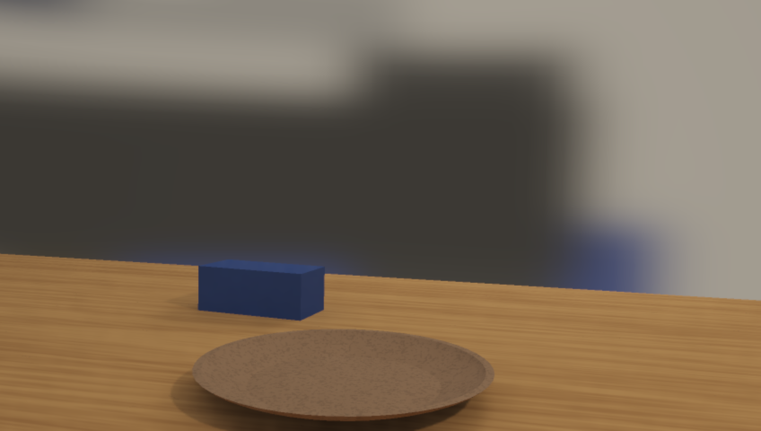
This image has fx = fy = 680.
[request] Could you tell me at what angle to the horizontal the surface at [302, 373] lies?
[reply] 0 deg.
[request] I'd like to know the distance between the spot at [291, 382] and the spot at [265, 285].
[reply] 0.17 m.
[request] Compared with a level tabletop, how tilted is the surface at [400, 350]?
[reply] 22 deg.
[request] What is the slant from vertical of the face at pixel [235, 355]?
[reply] 64 deg.
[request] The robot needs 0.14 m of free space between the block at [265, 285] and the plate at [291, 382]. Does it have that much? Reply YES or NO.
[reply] NO.
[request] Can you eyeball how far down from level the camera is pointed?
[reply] 4 deg.
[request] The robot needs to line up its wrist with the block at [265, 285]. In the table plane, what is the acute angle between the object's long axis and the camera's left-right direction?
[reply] 18 deg.
